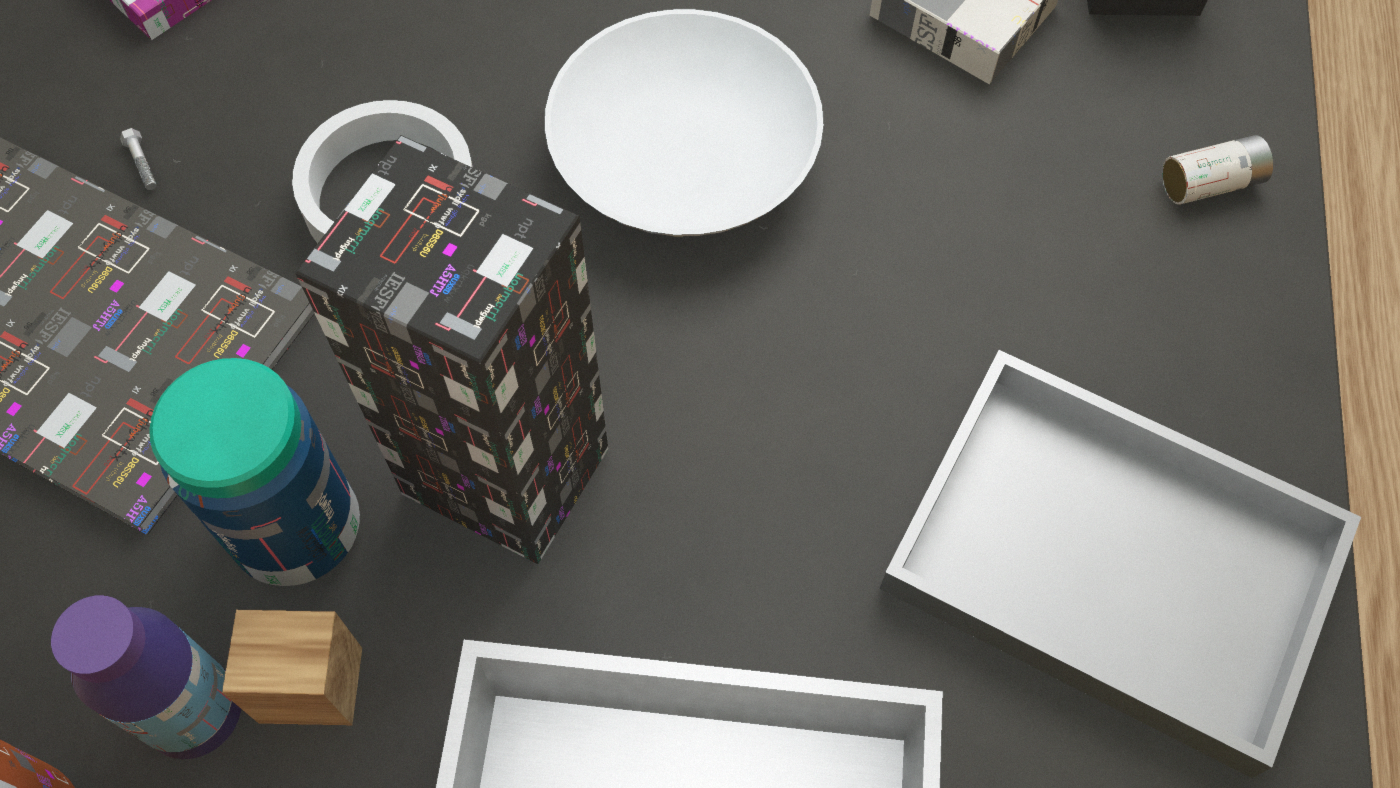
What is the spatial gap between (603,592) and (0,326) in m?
0.333

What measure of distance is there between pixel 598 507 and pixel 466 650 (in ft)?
0.398

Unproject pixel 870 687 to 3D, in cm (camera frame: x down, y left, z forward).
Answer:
(11.9, -6.9, 56.4)

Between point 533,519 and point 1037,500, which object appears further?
point 1037,500

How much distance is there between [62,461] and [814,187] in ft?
1.320

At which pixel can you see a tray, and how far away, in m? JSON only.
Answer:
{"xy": [1126, 562], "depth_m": 0.656}

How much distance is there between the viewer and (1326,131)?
194.1 centimetres

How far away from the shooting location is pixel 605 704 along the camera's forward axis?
61.8cm

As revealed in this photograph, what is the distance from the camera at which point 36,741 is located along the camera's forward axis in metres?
0.618

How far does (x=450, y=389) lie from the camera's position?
510 mm

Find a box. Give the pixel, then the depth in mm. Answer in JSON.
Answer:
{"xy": [466, 342], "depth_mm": 475}

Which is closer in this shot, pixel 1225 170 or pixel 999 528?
pixel 999 528

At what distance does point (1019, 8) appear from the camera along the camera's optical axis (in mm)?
774

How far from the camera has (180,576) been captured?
0.652 meters

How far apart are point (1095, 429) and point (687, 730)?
0.817 ft

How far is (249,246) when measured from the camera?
0.733 m

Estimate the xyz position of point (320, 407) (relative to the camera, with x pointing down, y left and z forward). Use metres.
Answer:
(0.007, 0.188, 0.692)

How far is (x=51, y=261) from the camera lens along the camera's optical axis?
71.4cm
